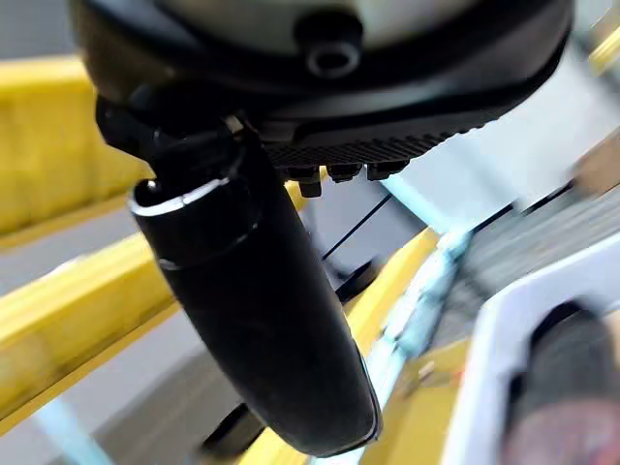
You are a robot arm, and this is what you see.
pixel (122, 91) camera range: 5.7 cm.
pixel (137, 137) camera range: 6.3 cm.
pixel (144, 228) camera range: 6.4 cm.
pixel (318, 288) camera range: 7.9 cm.
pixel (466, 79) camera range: 5.6 cm.
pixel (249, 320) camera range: 7.2 cm.
